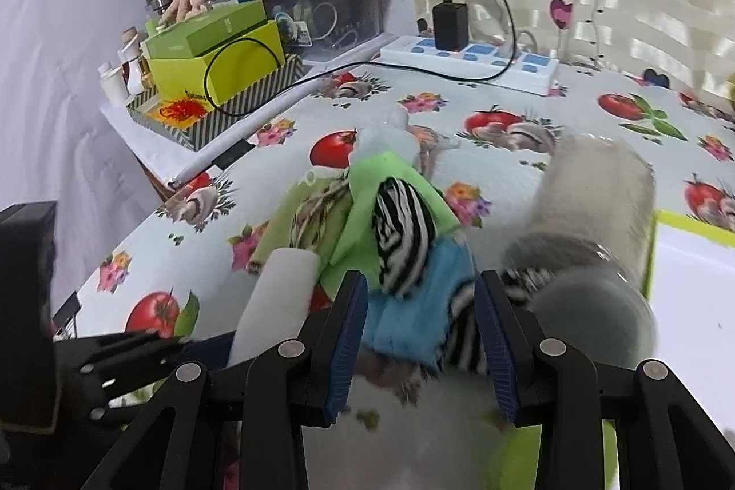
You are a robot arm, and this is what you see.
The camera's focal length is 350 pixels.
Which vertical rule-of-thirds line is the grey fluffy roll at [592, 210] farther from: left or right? Left
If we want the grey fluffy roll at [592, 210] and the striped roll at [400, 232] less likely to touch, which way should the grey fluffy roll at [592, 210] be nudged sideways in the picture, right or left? Right
